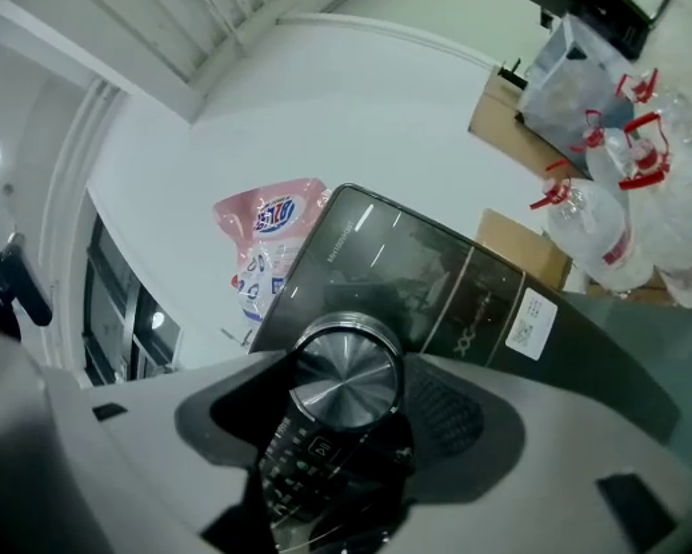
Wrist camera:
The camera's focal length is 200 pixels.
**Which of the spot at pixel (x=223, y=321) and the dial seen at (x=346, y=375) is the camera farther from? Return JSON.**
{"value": "spot at pixel (x=223, y=321)"}

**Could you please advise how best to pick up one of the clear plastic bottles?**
Lift it by its red handle.

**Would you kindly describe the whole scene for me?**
A gripper is positioned in front of a dark, glossy microwave, with a round metallic knob between its jaws. A pink package stands behind the microwave against a white wall, and several clear plastic bottles with red handles are grouped on the right near some cardboard. Dark-framed glass panes can be seen on the left.

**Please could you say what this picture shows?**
It shows a gripper at the round metallic knob of a dark microwave, with a pink package and clear plastic bottles nearby.

